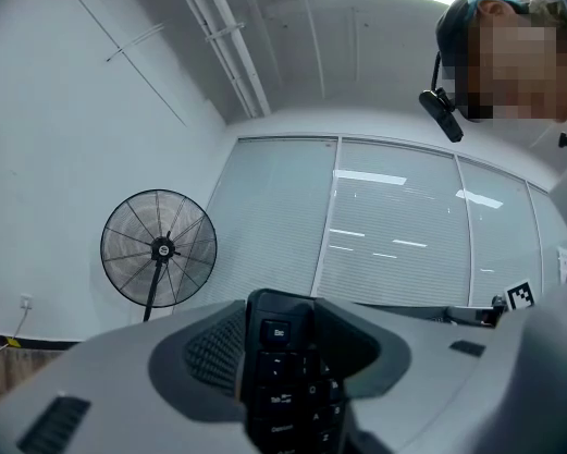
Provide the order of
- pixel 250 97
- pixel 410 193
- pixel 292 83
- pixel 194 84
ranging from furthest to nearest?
pixel 292 83, pixel 250 97, pixel 194 84, pixel 410 193

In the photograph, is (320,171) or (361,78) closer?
(320,171)

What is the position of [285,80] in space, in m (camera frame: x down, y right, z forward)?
(-1.899, 0.040, 1.700)

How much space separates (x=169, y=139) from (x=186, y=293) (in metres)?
1.22

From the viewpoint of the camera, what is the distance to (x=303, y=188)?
1.23 metres

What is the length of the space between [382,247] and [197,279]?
49.53 inches

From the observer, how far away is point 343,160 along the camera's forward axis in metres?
1.22

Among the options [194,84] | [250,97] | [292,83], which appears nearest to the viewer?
[194,84]

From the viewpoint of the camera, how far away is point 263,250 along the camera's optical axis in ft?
3.76

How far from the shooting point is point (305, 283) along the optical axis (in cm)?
101.0

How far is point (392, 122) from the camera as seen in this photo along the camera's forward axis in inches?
47.29

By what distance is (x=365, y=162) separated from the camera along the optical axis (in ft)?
3.82

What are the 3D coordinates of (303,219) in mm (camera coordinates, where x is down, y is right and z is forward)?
(-53, 138, 1150)

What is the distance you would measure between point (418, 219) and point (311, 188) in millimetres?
785

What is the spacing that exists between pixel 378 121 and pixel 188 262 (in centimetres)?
196.6

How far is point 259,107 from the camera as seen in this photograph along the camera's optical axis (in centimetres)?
156.4

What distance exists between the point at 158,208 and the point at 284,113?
59.54 inches

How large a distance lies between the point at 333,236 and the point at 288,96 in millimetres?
1739

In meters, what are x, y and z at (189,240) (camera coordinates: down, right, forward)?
(0.093, -0.647, 1.044)

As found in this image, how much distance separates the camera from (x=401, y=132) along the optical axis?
114.8 centimetres

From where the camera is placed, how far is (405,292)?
83.8 centimetres

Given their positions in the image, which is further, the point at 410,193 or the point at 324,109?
the point at 324,109
